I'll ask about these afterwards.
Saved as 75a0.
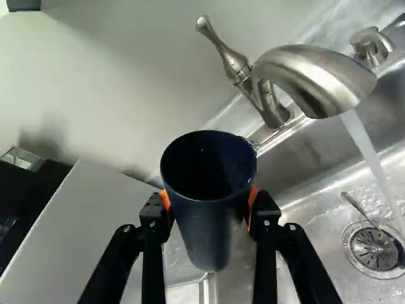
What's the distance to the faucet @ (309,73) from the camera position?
About 12.2 centimetres from the camera.

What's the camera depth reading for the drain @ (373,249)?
31.3 centimetres or so.

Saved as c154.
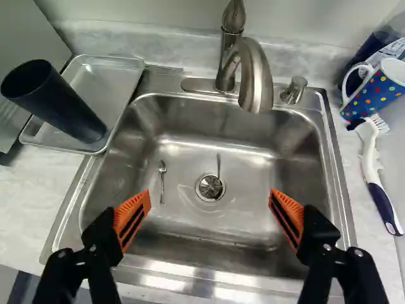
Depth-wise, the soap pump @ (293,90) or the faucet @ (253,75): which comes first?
Going with the faucet.

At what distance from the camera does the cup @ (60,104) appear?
The camera is 26.8 centimetres from the cup @ (60,104).

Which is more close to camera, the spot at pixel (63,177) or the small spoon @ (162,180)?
The spot at pixel (63,177), I think.

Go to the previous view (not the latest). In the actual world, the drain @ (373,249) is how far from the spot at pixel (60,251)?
roughly 67.6 centimetres

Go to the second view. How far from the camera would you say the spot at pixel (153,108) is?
Roughly 48.7 centimetres from the viewpoint.

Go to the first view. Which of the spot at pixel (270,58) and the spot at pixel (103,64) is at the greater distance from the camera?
The more distant is the spot at pixel (103,64).

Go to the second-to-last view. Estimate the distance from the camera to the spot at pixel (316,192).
Roughly 42.4 centimetres.

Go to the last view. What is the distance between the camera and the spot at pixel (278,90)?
I'd say 46.1 centimetres.

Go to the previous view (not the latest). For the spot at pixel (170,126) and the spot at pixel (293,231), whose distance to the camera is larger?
the spot at pixel (170,126)

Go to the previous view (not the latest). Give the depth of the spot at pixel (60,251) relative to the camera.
31.9 centimetres, roughly.

